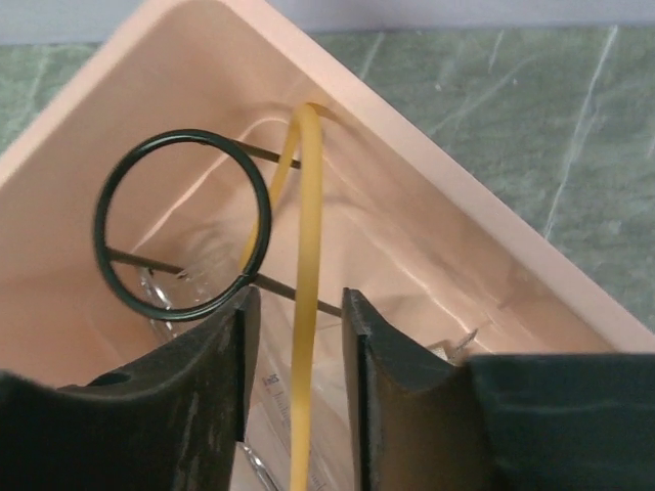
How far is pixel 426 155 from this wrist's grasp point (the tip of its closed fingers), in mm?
64

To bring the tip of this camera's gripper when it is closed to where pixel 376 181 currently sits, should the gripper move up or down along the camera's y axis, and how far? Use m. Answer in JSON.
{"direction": "up", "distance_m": 0.049}

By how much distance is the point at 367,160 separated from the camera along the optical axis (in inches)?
7.68

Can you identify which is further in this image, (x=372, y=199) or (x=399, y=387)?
(x=372, y=199)

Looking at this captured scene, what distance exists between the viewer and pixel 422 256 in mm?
271

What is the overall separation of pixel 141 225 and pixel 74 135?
0.087m

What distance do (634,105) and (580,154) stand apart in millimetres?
45

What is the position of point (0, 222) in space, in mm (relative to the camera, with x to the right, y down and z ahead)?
(-148, -10, 195)

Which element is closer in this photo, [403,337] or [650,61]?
[403,337]

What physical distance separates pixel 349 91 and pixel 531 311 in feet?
0.377

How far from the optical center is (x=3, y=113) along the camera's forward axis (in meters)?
0.367

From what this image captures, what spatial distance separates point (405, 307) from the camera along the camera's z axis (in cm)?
28.4

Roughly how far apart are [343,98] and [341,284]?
156mm

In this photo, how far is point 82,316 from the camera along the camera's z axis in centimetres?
25.8

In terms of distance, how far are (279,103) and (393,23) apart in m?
0.121

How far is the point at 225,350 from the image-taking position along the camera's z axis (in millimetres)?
102

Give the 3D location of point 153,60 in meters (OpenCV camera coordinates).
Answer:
(-0.077, -0.081, 0.192)

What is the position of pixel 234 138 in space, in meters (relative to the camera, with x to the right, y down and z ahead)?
(-0.058, -0.067, 0.277)

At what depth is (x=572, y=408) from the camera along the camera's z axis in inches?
1.28

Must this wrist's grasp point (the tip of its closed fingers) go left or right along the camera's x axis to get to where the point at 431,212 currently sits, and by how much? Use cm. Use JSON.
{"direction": "right", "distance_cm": 5.1}

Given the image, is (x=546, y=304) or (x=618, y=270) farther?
(x=618, y=270)

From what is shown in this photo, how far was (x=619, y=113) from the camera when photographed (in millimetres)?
281

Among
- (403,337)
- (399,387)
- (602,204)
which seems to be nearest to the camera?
(399,387)

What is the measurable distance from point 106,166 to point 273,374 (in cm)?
16.4

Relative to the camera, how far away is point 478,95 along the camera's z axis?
298 millimetres

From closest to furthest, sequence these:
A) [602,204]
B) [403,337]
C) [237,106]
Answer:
[403,337]
[237,106]
[602,204]

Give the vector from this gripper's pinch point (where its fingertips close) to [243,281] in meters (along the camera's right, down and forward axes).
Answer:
(-0.025, -0.004, 0.028)
